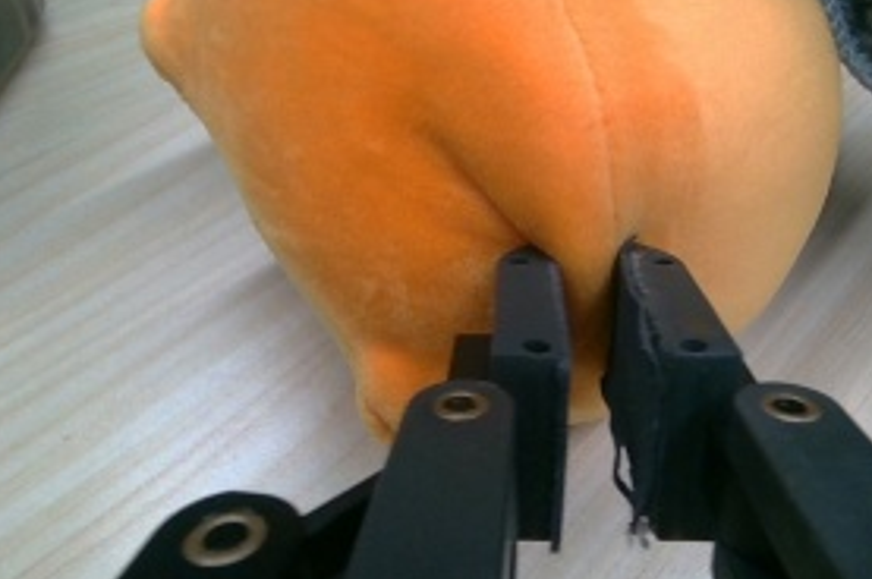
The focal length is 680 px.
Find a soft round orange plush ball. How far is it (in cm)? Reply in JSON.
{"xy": [489, 95], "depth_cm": 8.7}
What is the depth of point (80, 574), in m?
0.132
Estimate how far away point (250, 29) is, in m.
0.098
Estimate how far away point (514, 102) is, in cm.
8.7
